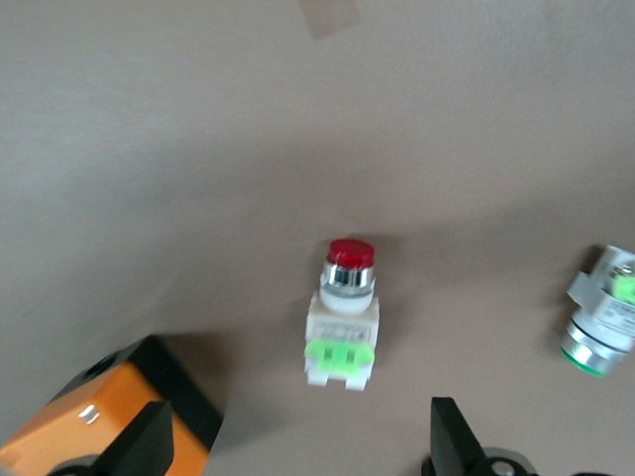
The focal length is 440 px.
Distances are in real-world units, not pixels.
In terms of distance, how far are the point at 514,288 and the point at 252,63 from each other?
0.590 ft

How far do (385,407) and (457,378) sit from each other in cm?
4.9

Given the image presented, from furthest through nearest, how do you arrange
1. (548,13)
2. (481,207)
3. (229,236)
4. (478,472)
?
(229,236) > (481,207) > (548,13) > (478,472)

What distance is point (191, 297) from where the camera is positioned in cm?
26.0

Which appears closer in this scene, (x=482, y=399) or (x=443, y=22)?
(x=443, y=22)

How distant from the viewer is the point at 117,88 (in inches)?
8.77

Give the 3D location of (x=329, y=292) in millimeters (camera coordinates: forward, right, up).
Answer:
(221, 6, -27)

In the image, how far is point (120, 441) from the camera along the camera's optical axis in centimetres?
12.2

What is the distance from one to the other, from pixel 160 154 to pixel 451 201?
6.03 inches

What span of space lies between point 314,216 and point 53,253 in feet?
0.511

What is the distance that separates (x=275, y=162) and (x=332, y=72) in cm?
5.2

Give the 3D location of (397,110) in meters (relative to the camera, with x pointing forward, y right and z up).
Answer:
(0.211, 0.039, 0.062)

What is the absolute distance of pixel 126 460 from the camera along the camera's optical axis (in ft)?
0.387

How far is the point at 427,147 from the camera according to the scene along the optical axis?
216mm

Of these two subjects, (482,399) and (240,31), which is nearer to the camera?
(240,31)

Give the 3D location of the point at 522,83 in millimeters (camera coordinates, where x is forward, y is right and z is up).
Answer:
(201, 96, 72)

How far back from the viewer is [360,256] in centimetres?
21.6

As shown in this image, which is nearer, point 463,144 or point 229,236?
point 463,144

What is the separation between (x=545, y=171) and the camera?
21.3 centimetres

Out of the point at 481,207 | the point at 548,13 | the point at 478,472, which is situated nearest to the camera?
the point at 478,472

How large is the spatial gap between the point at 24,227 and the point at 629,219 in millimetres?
330

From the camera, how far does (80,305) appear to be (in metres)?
0.270

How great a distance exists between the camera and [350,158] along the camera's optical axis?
222 mm
